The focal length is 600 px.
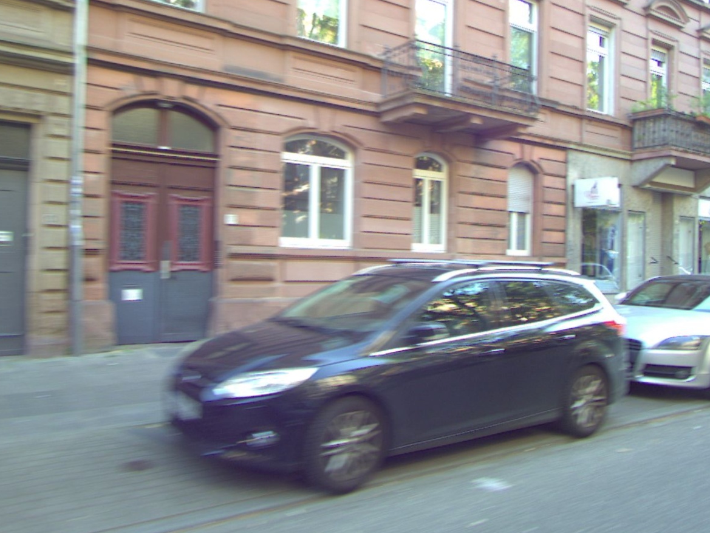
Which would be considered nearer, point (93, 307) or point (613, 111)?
point (93, 307)

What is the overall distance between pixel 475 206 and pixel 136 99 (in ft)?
23.7

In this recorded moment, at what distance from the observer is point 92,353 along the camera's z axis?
7.79 meters

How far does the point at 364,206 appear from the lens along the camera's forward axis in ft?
36.2

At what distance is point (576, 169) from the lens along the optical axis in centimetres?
1478

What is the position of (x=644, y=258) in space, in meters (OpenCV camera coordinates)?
(7.67, -0.22, 16.89)

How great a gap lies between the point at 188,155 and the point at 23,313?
3332mm

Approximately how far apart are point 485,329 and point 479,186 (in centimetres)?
851

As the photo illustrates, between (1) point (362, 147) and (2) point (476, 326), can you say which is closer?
(2) point (476, 326)

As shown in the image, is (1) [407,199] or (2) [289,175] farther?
(2) [289,175]

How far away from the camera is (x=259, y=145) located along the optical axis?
383 inches

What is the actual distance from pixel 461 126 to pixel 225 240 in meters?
5.79

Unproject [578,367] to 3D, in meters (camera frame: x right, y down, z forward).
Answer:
(1.98, 0.86, 5.61)

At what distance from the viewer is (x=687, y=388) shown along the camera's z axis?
298 inches

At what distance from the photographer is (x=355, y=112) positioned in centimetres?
1087

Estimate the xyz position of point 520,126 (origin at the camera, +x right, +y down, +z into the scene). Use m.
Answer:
(3.21, -2.65, 12.13)

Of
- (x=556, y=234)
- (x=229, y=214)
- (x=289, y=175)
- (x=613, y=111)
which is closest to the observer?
(x=229, y=214)

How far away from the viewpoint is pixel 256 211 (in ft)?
31.9

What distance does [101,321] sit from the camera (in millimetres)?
8083

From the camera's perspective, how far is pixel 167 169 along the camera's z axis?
9.06 meters

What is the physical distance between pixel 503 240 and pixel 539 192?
1.37 m

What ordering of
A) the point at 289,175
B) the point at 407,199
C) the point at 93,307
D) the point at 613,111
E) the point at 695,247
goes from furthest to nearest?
the point at 695,247 > the point at 613,111 > the point at 289,175 > the point at 407,199 > the point at 93,307

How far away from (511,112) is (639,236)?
682 cm
